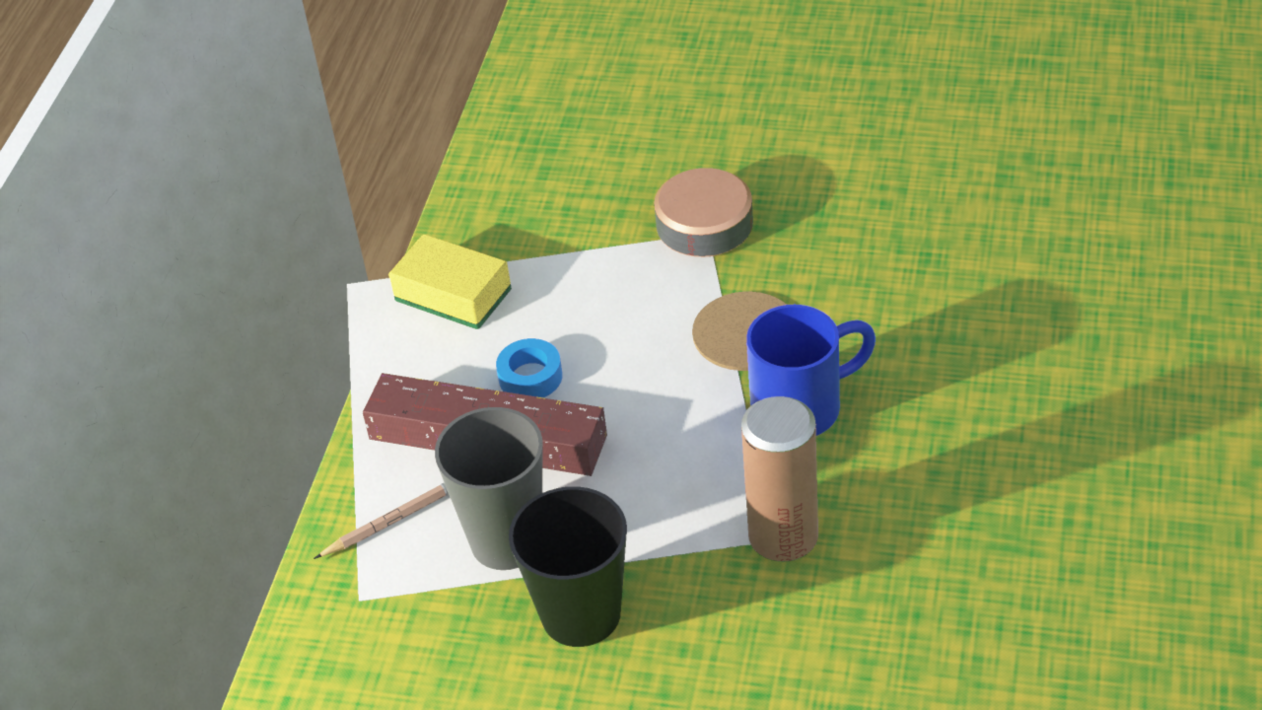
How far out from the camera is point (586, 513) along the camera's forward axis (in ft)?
5.065

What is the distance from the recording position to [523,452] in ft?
5.222

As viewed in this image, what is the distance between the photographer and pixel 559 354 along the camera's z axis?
5.696 feet

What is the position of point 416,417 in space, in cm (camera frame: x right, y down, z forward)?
(-17.0, 5.0, 167.9)

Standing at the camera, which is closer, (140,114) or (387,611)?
(387,611)

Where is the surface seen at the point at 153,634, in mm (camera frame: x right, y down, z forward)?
(-493, 288, 2181)

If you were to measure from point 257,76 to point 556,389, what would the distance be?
753mm

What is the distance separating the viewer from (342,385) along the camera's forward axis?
268.3 cm

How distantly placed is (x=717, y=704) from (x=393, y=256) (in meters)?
1.539

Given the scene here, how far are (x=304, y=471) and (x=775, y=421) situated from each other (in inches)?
46.45

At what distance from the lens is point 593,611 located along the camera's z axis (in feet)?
4.979

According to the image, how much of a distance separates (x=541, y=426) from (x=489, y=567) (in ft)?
0.404

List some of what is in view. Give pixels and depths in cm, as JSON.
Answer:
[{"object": "pencil", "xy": [385, 520], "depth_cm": 164.1}]

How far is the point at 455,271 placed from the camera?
1794mm

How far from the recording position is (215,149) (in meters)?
2.219

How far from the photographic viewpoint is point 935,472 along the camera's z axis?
5.387 feet

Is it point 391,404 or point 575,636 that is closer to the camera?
point 575,636

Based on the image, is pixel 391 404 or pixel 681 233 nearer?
pixel 391 404
